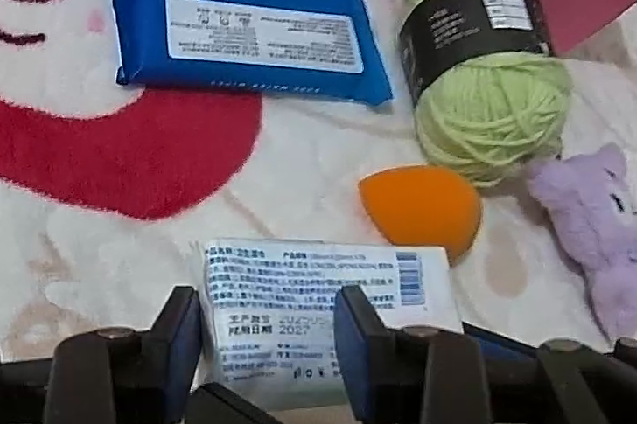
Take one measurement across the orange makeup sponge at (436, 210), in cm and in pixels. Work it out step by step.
Actual span ≈ 5.3 cm
Edge pixels: (359, 188), (479, 223)
Apparent span = √((479 − 359)² + (223 − 188)²) = 125 px
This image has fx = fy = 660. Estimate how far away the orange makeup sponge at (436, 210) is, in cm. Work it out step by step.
Depth = focal length × actual span / apparent span = 660 × 5.3 / 125 = 28.0 cm
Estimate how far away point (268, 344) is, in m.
0.147
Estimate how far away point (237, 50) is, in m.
0.268
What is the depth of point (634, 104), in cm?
42.1
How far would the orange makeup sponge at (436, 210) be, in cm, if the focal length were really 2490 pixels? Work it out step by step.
Depth = focal length × actual span / apparent span = 2490 × 5.3 / 125 = 105.6 cm
